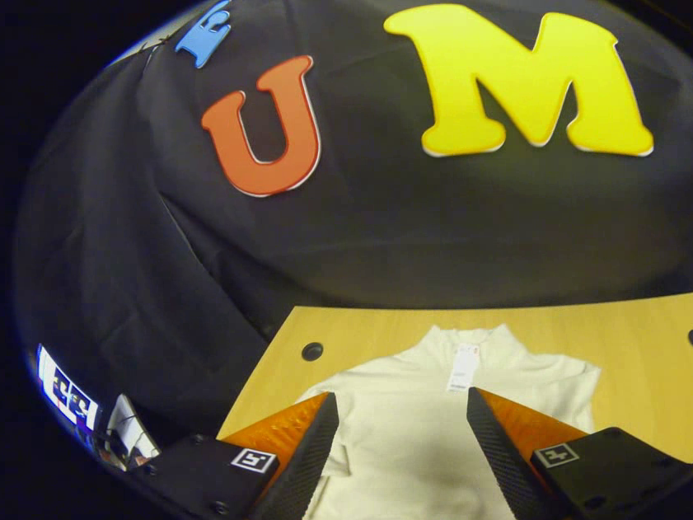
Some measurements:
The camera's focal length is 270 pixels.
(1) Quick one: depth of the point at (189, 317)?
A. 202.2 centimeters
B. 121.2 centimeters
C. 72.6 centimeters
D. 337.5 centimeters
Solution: C
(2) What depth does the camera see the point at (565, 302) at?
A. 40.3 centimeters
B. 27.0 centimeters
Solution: A
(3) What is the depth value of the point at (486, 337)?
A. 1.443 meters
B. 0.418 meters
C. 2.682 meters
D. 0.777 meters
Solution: B
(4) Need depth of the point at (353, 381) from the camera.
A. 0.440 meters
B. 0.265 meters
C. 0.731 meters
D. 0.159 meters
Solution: A
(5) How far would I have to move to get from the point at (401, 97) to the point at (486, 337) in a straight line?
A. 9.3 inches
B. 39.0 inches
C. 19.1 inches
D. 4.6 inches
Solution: C
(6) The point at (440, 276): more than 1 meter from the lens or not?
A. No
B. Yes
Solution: A
